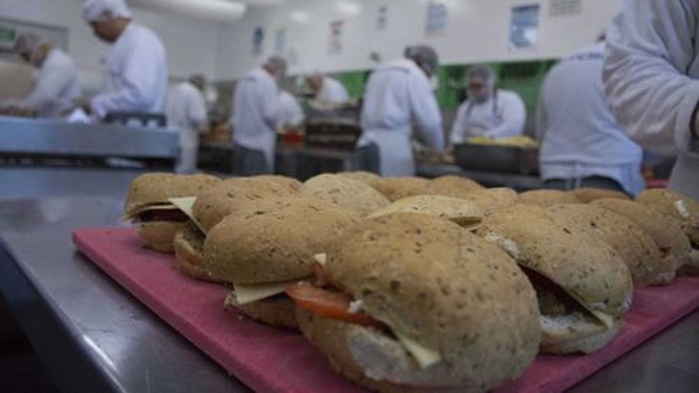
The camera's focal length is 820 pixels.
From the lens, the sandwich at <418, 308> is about 379 millimetres away.
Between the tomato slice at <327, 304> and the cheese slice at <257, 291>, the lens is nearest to the tomato slice.
